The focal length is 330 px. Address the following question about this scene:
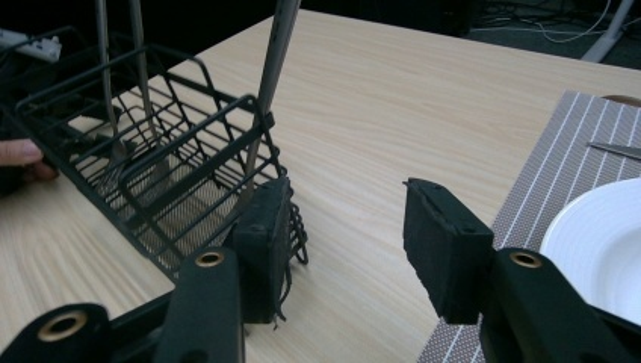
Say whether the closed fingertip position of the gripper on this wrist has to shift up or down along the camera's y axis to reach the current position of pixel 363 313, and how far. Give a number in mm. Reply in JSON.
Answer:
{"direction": "down", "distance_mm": 81}

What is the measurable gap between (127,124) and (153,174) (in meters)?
0.140

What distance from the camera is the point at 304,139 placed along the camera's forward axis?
1.144ft

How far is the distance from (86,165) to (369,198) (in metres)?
0.291

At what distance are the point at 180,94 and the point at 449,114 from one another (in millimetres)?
352

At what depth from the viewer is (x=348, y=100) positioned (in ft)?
1.278

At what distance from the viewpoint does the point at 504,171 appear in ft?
0.932

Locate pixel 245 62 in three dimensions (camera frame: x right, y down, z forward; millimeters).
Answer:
(-113, -180, 498)

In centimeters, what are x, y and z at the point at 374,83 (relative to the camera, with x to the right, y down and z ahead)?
(6.7, -12.1, 40.9)

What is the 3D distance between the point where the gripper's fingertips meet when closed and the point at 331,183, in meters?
0.187

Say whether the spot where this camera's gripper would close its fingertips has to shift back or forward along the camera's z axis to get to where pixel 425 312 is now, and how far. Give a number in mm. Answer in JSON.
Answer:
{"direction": "forward", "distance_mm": 98}

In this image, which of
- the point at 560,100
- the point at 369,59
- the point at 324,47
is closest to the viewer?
the point at 560,100

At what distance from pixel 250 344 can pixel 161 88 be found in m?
0.401

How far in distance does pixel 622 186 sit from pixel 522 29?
6.271 ft

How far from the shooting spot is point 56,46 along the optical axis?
0.317 meters

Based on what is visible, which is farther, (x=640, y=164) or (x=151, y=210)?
(x=640, y=164)

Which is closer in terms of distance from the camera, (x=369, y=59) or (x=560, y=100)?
(x=560, y=100)

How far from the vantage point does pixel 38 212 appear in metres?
0.325

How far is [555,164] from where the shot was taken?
28.1 centimetres

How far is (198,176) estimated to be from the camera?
13.6 cm

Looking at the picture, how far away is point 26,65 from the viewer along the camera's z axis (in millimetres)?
295

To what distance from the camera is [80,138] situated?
1.020ft

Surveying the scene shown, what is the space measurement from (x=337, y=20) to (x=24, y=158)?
480mm

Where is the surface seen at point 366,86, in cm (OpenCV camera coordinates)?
(5.8, -11.6, 40.6)

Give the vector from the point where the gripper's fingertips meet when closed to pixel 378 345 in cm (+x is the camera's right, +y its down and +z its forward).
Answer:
(2.7, 9.4, 8.8)

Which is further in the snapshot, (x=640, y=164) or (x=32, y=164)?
(x=32, y=164)

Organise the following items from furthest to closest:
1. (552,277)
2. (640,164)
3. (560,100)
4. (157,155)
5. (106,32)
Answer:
(560,100) > (640,164) > (106,32) > (157,155) > (552,277)
